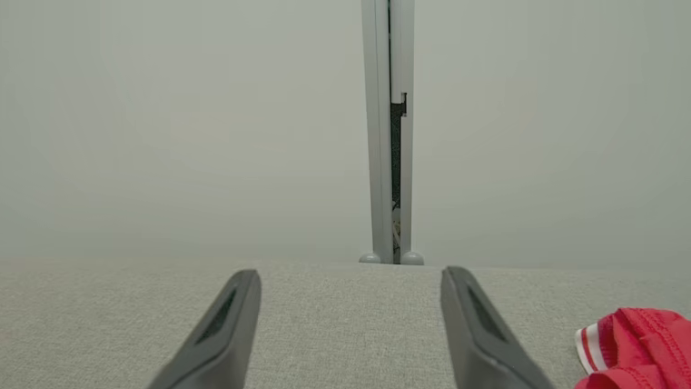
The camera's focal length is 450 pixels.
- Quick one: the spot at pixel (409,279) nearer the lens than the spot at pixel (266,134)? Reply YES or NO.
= YES.
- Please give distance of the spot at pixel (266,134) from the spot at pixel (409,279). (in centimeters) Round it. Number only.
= 39
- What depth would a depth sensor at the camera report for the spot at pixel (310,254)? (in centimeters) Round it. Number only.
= 78
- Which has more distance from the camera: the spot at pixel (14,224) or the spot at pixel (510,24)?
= spot at pixel (14,224)
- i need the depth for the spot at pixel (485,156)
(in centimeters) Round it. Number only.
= 69
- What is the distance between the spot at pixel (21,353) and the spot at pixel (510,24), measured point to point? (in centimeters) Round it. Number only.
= 66
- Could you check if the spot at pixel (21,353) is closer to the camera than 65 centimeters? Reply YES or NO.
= YES.
